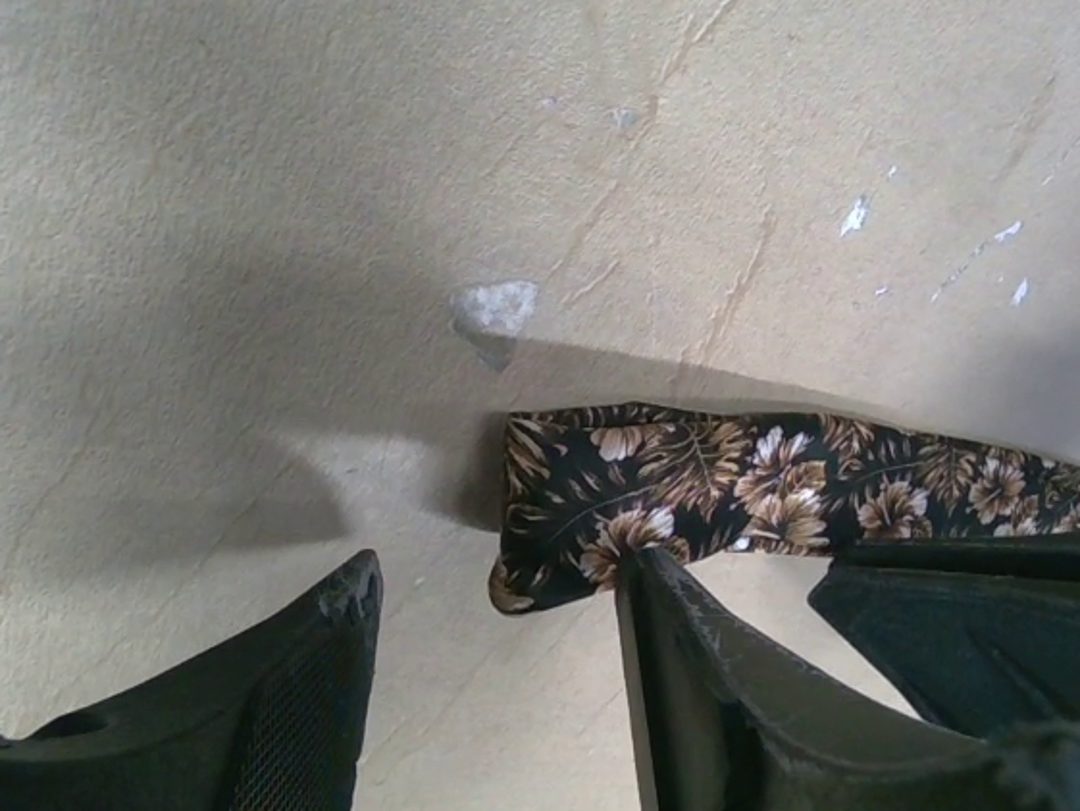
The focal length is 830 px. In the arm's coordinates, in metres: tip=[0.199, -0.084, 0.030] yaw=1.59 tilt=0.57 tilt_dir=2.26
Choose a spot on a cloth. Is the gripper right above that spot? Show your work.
Cloth: at (634, 476)
Spot straight below the gripper: (515, 567)
Error right in the image ≈ 0.028 m
Error up in the image ≈ 0.008 m
Image right, in the arm's axes = (cos(yaw), sin(yaw)) = (cos(1.59), sin(1.59)) = (-0.019, 1.000)
Image up, in the arm's axes = (-sin(yaw), cos(yaw)) = (-1.000, -0.019)
Move = error right · image right + error up · image up = 0.028 · (-0.019, 1.000) + 0.008 · (-1.000, -0.019) = (-0.009, 0.028) m
Target = tip + move = (0.199, -0.084) + (-0.009, 0.028) = (0.190, -0.056) m
Length of the move = √((-0.009)² + 0.028²) = 0.029 m
Lined up (within 0.02 m)? 0.029 ≥ 0.02, so no
